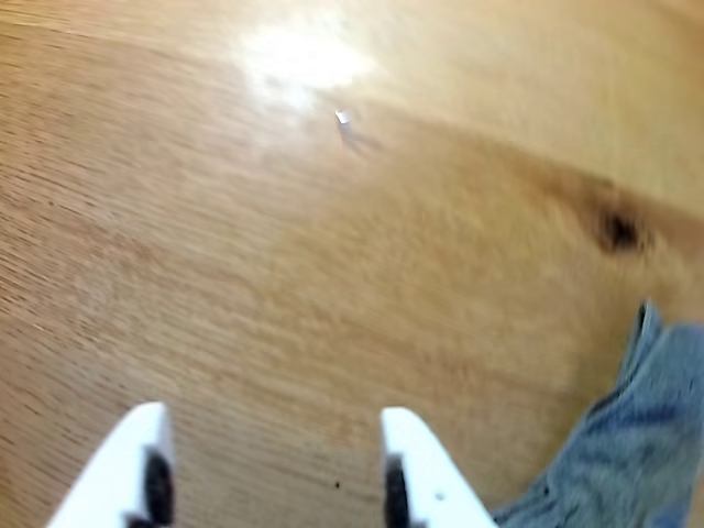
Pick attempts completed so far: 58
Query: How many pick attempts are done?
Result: 58 pick attempts
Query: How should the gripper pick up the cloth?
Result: Pinch a raised fold of the fabric and lift it gently.
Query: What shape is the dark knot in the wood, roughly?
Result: Round
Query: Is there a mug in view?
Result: No, there's no mug.
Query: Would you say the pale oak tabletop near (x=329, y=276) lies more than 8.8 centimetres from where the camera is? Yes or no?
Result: yes
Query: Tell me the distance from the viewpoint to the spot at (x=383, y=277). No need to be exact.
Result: 18 centimetres
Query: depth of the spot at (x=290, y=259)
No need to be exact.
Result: 18 centimetres
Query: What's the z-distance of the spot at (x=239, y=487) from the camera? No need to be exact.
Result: 16 centimetres
